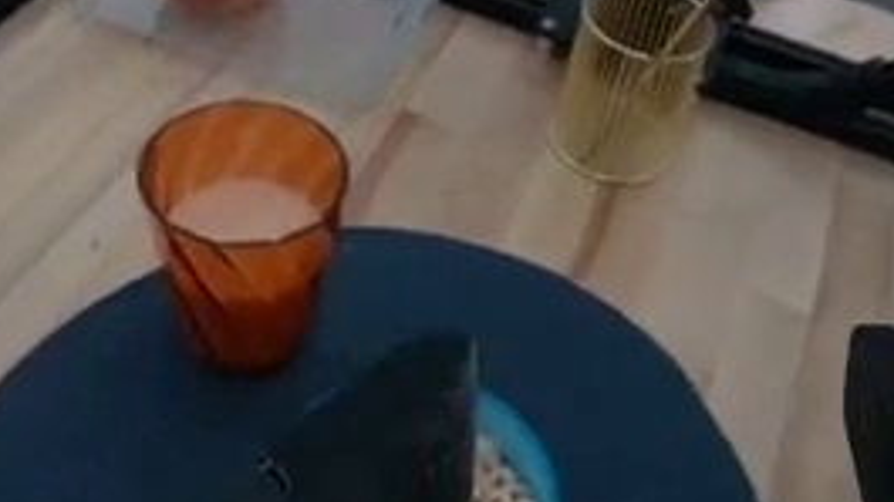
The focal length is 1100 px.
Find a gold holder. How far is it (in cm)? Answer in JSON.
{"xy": [642, 75], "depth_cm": 63.5}
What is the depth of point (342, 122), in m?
0.68
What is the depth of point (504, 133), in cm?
70.2
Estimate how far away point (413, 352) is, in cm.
9.8
